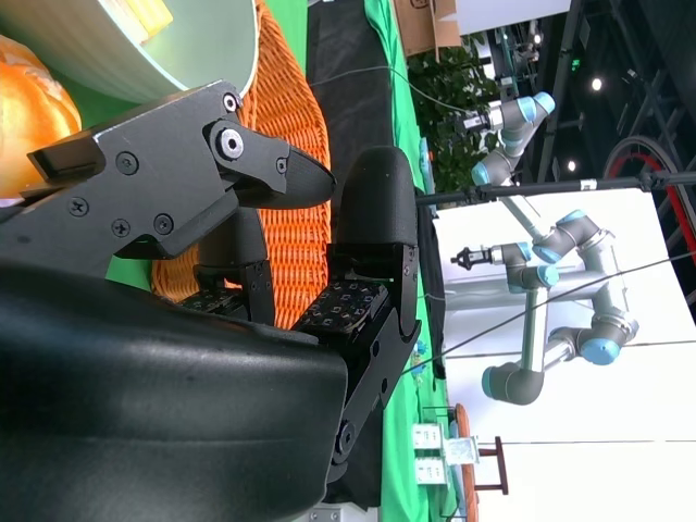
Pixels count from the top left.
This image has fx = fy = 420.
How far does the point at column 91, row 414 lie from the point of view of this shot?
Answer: 0.06 meters.
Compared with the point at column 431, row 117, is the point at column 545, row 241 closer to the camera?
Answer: Yes.
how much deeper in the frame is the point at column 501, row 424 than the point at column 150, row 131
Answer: It's 1.84 meters farther away.
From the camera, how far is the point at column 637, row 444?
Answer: Depth: 1.76 meters.
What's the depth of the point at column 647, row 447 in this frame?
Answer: I'd say 1.75 meters.
